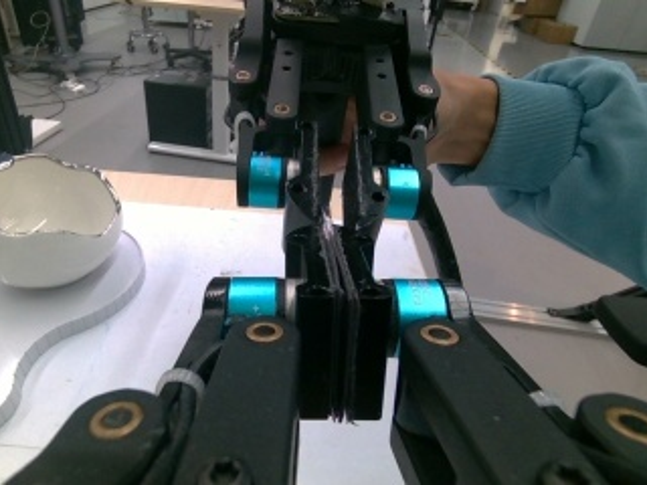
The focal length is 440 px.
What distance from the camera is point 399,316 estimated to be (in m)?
0.086

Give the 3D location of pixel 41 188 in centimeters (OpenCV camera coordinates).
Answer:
(-27.4, -5.2, 40.1)

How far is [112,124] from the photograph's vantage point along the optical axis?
7.967 ft

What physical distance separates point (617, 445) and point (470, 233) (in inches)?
75.08

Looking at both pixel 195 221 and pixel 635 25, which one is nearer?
pixel 195 221

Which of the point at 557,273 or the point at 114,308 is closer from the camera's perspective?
the point at 114,308

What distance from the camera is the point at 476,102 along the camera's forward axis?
250 mm

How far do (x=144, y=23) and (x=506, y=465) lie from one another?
16.131 ft

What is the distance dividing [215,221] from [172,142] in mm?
1833

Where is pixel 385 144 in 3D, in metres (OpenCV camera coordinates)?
(0.021, -0.034, 0.155)

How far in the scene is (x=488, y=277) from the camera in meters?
1.630

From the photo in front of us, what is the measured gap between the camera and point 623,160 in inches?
10.02

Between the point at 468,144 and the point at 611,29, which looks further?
the point at 611,29

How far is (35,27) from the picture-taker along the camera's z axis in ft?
10.509

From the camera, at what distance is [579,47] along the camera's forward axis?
15.458 feet

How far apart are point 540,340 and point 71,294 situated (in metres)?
1.355

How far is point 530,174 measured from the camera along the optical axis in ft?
0.895
